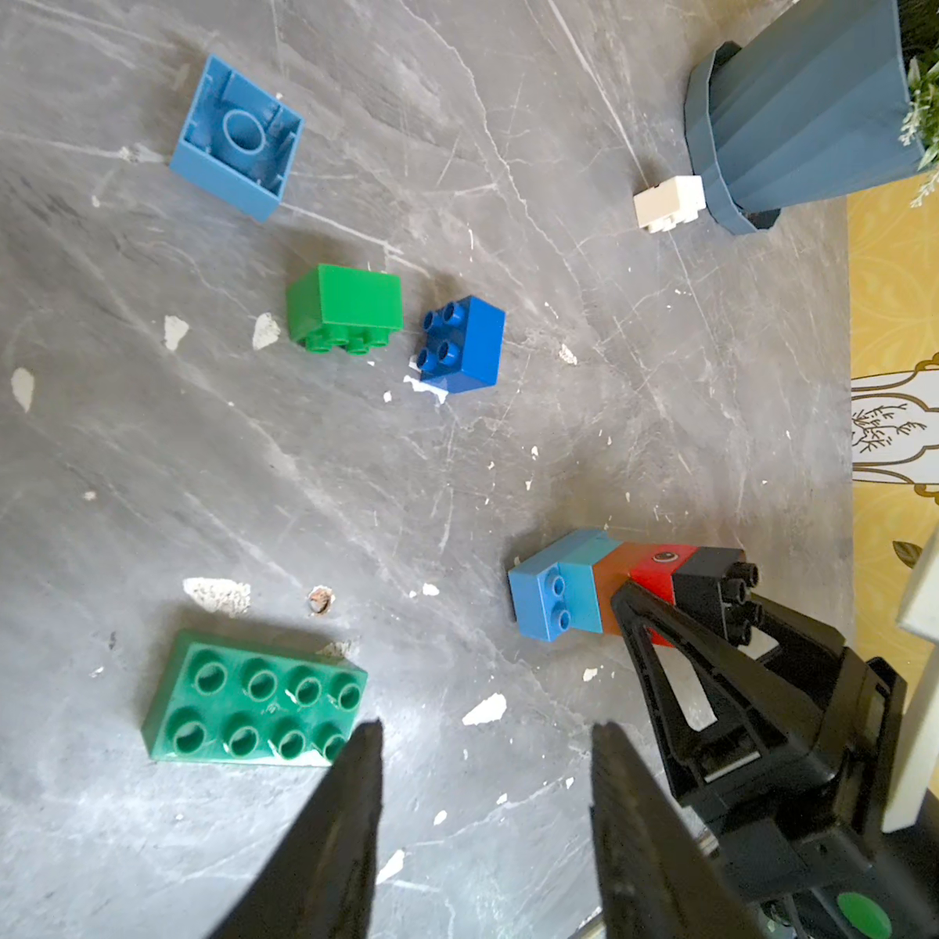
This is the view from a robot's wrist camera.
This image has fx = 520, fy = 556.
Operator: Quick one: in the hand's frame, is the pot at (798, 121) up or down from the tool line, and how far? Give it in millimetres. Return JSON. Count down as positive.
Robot: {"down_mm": -116}
Operator: Would lining up on the long green brick mean heading right? Return JSON.
Robot: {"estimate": false}
Operator: Which way should I jog the tool to line it up with the pot, left or right? Return JSON.
Robot: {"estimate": "right"}
Operator: With 210 mm more along my pointing direction, would I still be short of the pot? Return JSON.
Robot: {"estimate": true}
